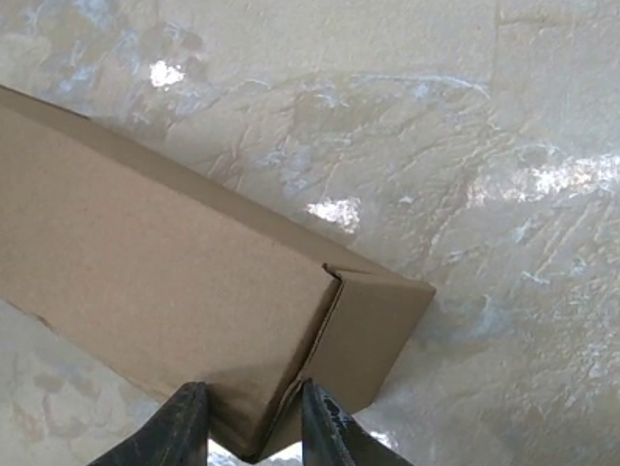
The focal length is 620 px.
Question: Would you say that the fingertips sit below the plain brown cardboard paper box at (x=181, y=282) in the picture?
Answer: Yes.

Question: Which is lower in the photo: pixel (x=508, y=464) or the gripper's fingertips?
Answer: In the photo, pixel (x=508, y=464) appears lower than the gripper's fingertips.

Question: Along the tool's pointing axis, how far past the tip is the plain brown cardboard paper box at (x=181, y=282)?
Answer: 0.023 m or so.

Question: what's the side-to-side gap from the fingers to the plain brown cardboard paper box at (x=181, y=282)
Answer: Probably 0.018 m to the left.

